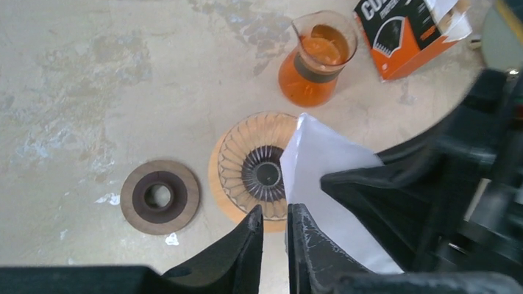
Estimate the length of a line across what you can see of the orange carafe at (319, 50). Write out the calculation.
Actual size ≈ 13.9 cm
Opposite edges: (305, 106), (330, 12)
Size in pixels = √((330 − 305)² + (106 − 12)²) = 97 px
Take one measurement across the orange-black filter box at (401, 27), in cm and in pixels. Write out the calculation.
Actual size ≈ 16.4 cm
Opposite edges: (362, 28), (469, 27)
Size in pixels = √((469 − 362)² + (28 − 27)²) = 107 px
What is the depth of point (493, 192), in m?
0.093
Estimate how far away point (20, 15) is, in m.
0.436
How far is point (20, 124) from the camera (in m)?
0.413
